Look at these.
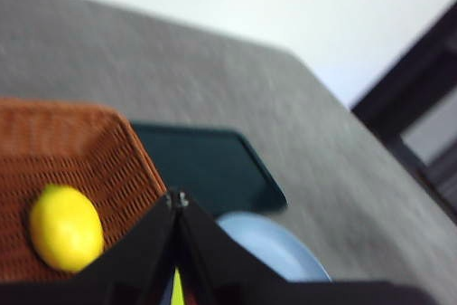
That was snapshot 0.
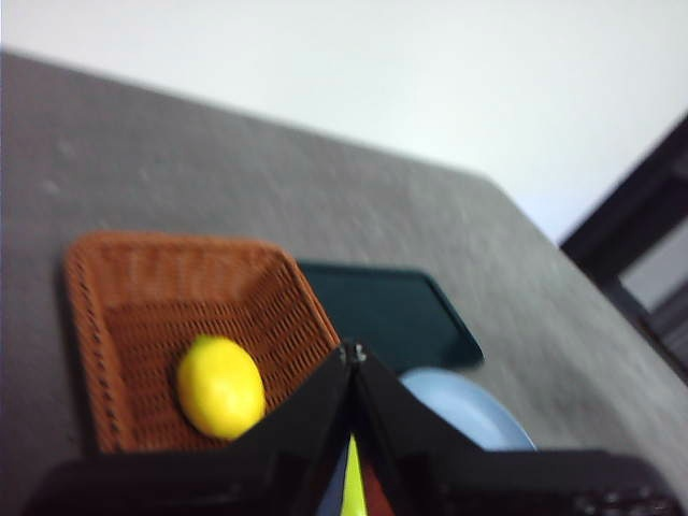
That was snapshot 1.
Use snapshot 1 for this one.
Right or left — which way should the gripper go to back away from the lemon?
Right.

